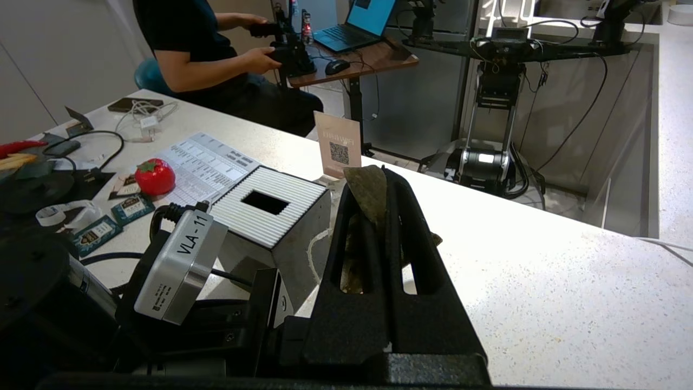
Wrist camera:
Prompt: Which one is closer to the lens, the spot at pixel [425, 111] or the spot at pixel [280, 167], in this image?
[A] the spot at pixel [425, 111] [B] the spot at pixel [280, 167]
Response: B

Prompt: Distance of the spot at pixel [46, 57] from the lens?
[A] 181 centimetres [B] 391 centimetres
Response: A

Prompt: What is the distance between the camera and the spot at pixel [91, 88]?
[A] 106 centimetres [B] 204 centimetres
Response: B

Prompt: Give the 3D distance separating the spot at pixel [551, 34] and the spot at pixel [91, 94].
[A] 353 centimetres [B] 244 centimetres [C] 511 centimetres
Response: B

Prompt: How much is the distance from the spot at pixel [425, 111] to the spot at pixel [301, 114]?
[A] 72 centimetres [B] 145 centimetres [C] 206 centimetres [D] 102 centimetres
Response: A

